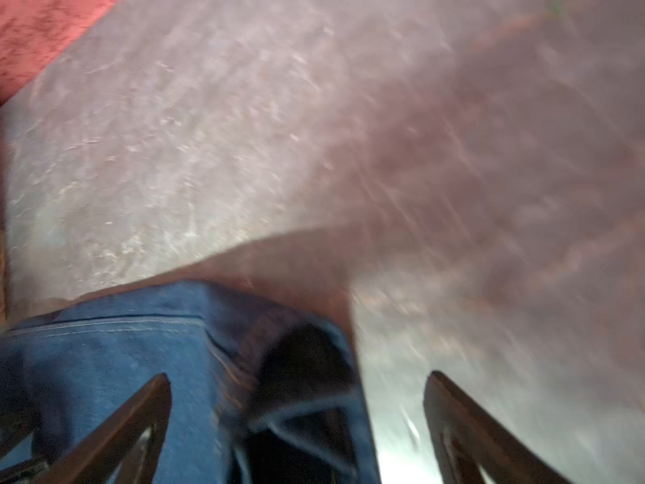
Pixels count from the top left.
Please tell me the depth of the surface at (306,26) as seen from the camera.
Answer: 16.9 centimeters
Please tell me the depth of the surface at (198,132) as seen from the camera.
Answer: 19.7 centimeters
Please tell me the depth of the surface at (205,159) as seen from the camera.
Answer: 19.4 centimeters
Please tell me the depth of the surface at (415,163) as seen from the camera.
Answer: 14.2 centimeters
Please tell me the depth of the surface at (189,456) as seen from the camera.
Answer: 17.4 centimeters
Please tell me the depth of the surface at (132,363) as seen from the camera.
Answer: 19.5 centimeters
